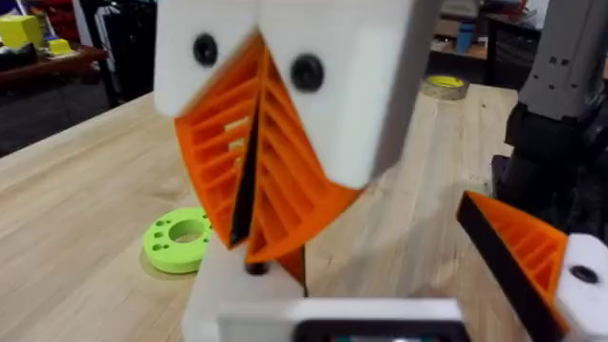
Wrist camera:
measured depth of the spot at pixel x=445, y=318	10.1 centimetres
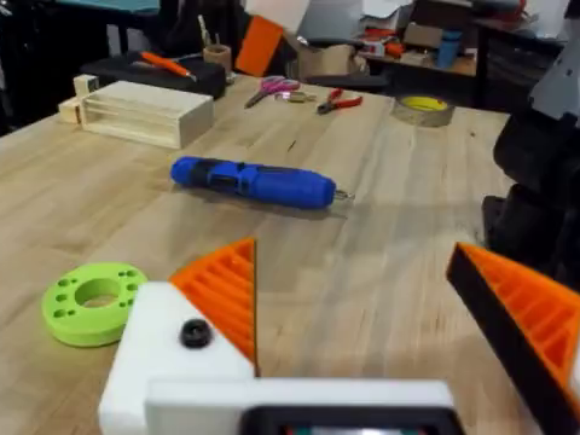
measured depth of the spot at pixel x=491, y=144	76.5 centimetres
